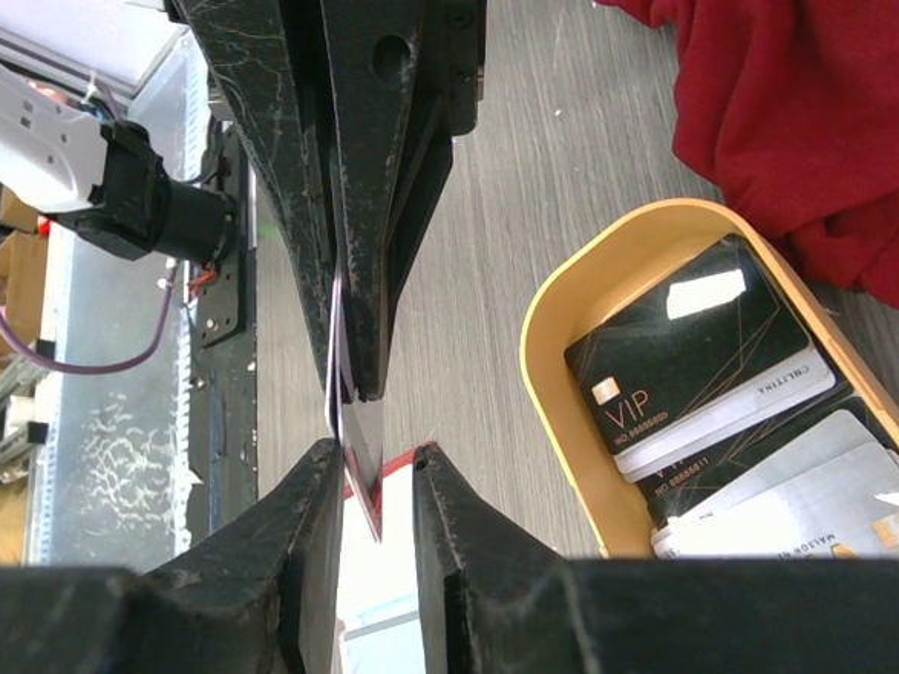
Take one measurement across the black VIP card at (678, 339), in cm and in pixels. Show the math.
Physical size ≈ 5.2 cm
Edge pixels: (649, 289), (713, 400)
Size in the image = √((713 - 649)² + (400 - 289)²) = 128 px
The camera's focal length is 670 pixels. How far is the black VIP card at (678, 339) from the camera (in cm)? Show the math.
Depth = focal length × physical size / size in the image = 670 × 5.2 / 128 = 27.2 cm
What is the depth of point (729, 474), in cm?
24.4
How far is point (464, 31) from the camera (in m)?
0.16
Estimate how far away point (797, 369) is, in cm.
23.1
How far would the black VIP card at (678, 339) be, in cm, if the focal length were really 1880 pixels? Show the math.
Depth = focal length × physical size / size in the image = 1880 × 5.2 / 128 = 76.4 cm
